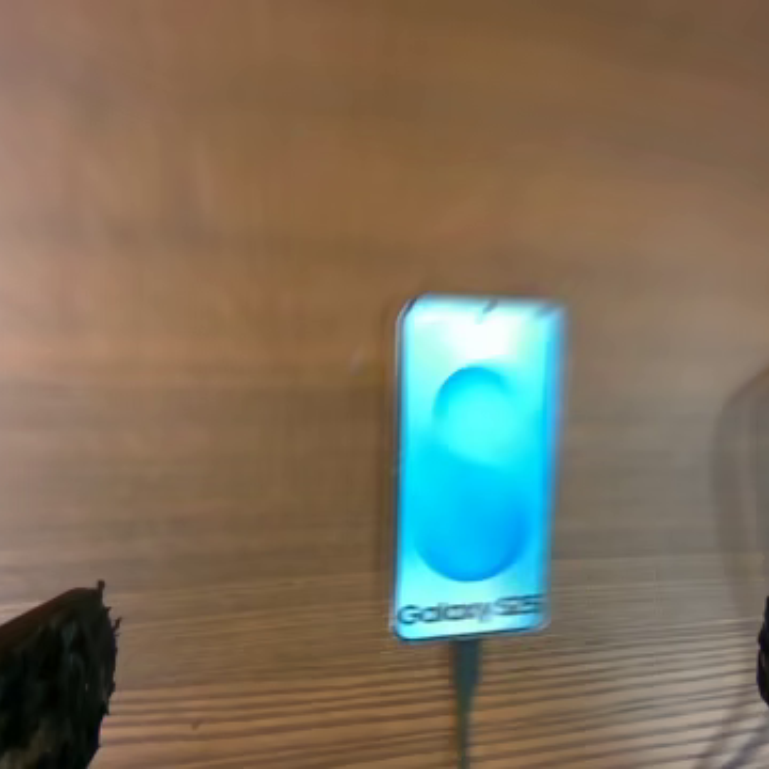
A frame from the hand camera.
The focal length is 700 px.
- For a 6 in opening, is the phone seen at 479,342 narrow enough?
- Yes.
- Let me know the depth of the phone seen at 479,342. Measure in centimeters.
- Close to 28.6 cm.
